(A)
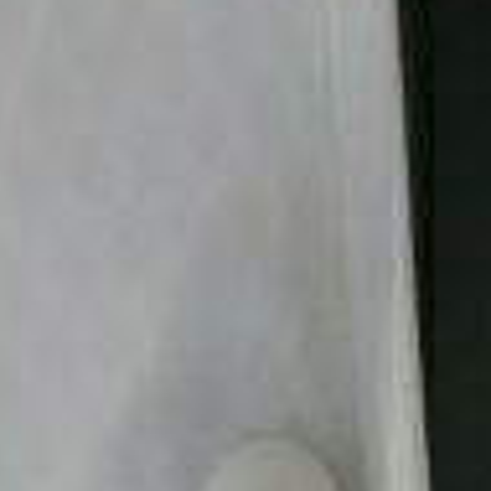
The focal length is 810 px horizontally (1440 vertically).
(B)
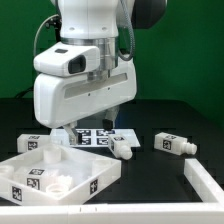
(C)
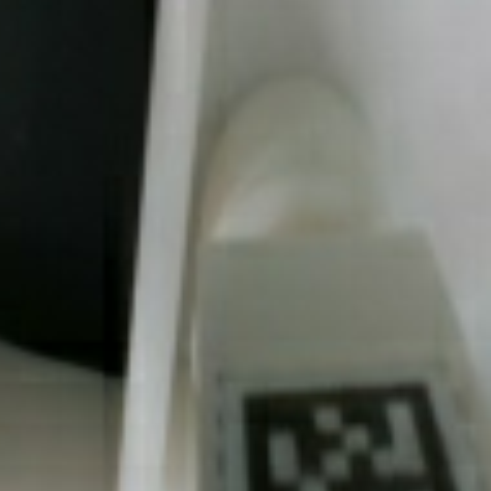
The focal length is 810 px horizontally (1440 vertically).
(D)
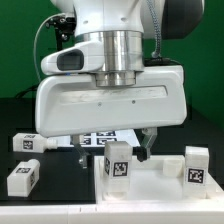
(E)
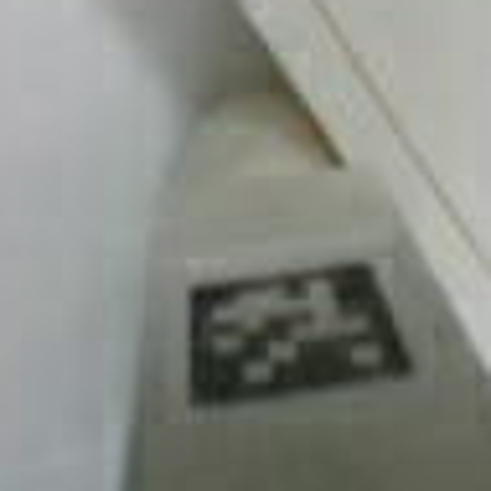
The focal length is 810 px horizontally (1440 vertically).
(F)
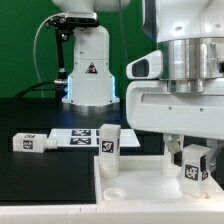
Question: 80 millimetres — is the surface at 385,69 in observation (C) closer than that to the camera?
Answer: no

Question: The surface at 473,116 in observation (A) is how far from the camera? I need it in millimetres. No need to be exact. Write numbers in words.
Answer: one hundred forty-seven millimetres

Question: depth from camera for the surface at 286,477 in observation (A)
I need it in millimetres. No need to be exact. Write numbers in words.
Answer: one hundred forty-two millimetres

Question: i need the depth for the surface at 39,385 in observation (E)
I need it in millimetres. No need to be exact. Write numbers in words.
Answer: one hundred forty-seven millimetres

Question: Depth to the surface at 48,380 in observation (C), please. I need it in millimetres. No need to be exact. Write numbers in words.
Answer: one hundred fifty-one millimetres

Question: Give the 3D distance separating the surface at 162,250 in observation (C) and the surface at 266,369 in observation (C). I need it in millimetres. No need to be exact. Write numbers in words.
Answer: thirty-one millimetres

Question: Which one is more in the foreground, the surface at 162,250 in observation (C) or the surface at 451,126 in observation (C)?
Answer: the surface at 162,250 in observation (C)

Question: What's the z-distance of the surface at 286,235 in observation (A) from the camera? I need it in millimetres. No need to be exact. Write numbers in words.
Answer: one hundred forty-six millimetres

